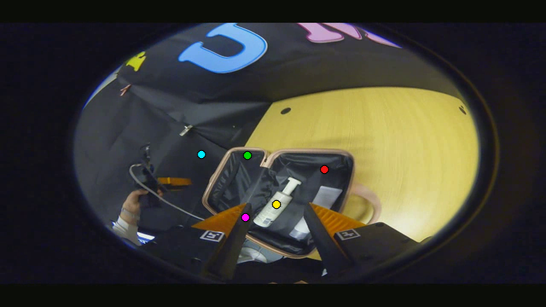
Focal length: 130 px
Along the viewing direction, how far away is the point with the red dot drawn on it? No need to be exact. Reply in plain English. The distance from the camera to the point with the red dot drawn on it is 12 inches.
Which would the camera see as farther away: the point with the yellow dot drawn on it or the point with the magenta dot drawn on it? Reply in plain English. Between the point with the magenta dot drawn on it and the point with the yellow dot drawn on it, the one that lies farther from the camera is the point with the yellow dot drawn on it.
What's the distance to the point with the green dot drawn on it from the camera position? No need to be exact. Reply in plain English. In this image, the depth of the point with the green dot drawn on it is roughly 16 inches.
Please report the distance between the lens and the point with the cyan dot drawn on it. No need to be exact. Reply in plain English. The camera is separated from the point with the cyan dot drawn on it by 26 inches.
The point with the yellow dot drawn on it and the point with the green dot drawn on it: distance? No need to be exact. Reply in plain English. The 3D distance between the point with the yellow dot drawn on it and the point with the green dot drawn on it comes to 8 inches.
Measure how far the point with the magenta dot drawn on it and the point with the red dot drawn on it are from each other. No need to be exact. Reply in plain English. A string stretched from the point with the magenta dot drawn on it to the point with the red dot drawn on it would measure 10 inches.
